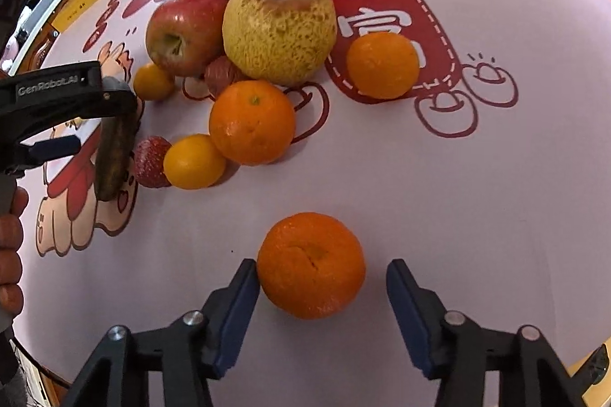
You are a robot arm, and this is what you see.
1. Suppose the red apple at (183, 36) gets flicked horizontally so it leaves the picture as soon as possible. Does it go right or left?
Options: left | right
left
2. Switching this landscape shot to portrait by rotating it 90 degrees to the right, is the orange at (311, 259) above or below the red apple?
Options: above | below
below
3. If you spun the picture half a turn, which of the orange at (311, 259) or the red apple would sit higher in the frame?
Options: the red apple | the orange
the orange
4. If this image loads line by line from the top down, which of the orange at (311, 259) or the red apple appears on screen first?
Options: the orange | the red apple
the red apple
